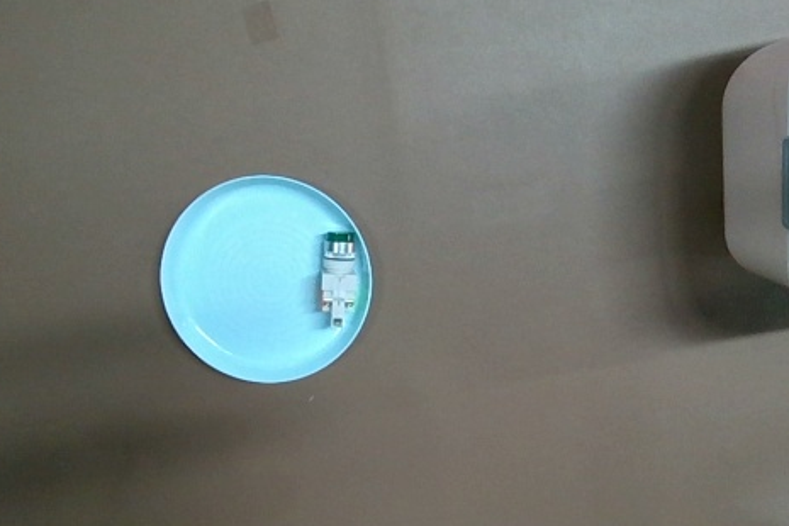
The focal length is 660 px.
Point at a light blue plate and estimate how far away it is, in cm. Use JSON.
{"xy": [240, 274], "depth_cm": 58.7}
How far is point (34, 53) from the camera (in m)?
0.536
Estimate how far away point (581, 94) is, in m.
0.563
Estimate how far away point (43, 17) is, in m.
0.529
